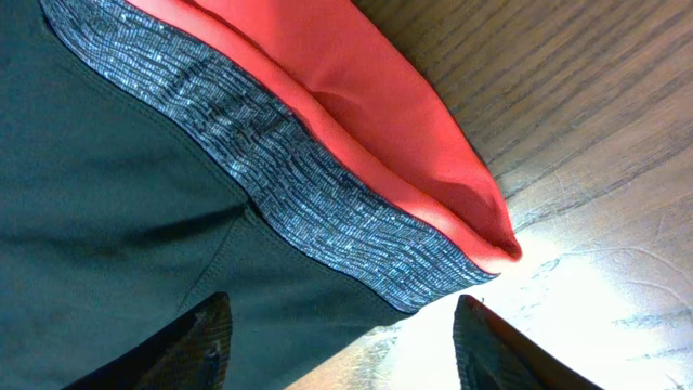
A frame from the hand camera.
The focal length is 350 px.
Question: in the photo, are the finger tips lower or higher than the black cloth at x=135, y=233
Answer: Lower

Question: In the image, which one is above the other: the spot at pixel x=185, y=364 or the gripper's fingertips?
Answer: The gripper's fingertips

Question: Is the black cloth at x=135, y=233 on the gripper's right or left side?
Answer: Left

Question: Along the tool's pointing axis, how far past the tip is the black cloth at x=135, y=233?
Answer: 6.6 cm

